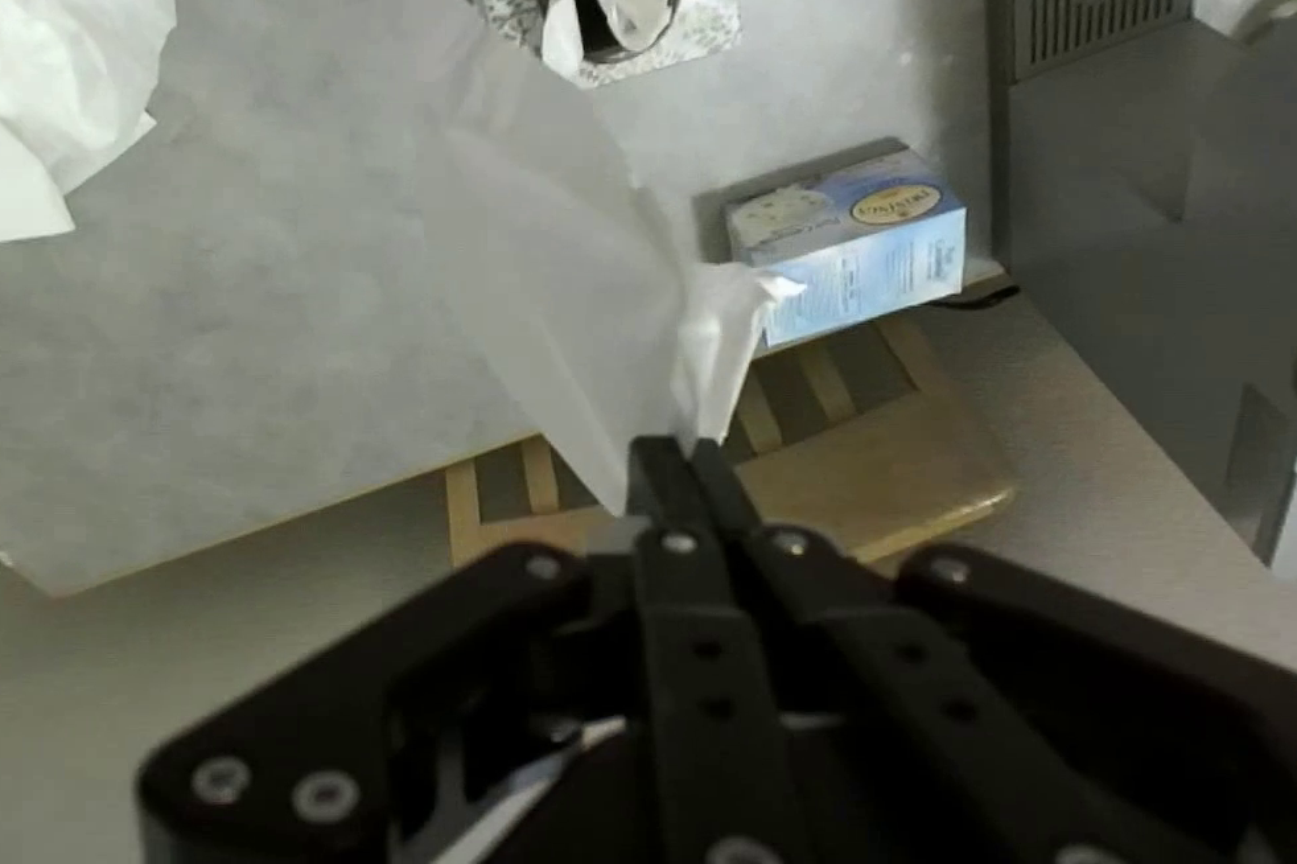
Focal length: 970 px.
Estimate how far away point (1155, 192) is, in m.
0.486
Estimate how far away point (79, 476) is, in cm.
79.0
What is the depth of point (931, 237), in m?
0.595
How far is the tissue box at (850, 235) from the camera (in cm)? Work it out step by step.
True size ≈ 9.8 cm
Edges: (831, 173), (876, 316)
Apparent size = √((876 − 831)² + (316 − 173)²) = 150 px
Depth = focal length × true size ÷ apparent size = 970 × 9.8 ÷ 150 = 63.4 cm
